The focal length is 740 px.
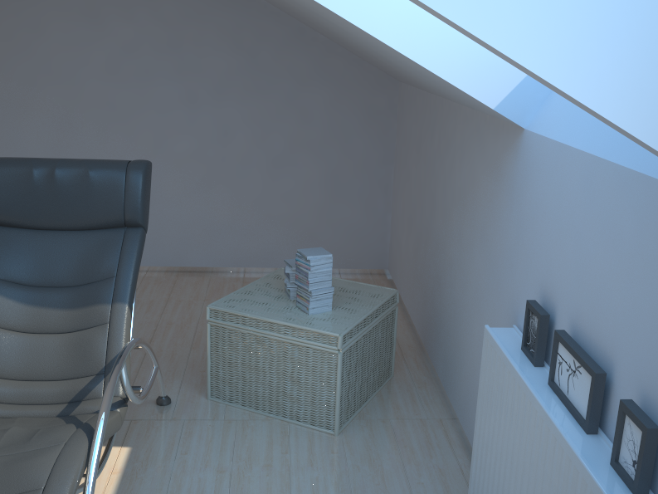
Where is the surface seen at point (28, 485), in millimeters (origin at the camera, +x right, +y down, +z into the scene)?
(-871, 691, 2143)

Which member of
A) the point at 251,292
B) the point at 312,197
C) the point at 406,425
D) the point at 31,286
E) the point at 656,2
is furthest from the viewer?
the point at 312,197

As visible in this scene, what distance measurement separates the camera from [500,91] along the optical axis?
2634 mm

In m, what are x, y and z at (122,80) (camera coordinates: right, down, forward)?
(-1.49, -1.20, 5.32)

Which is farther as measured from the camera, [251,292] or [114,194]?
[251,292]

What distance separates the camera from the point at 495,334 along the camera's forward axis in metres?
2.65

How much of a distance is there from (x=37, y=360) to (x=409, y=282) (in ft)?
8.57

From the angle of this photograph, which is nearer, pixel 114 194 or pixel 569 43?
pixel 569 43

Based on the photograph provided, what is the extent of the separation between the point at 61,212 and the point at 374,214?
117 inches

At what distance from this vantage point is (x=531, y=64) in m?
1.24

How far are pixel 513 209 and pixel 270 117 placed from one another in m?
3.01

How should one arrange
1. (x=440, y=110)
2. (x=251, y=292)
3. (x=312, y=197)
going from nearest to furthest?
1. (x=251, y=292)
2. (x=440, y=110)
3. (x=312, y=197)

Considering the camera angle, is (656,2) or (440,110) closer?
(656,2)

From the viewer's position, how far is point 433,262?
4180mm

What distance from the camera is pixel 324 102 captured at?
5.45 meters

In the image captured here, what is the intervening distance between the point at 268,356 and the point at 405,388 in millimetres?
849

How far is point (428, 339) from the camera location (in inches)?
169

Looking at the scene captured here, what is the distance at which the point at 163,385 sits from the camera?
3.59 meters

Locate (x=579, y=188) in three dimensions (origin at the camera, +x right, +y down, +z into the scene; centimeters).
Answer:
(75, -17, 218)

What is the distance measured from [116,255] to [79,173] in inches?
15.2

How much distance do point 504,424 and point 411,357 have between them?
187 cm

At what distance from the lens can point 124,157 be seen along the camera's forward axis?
547cm

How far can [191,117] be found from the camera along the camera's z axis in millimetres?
5422
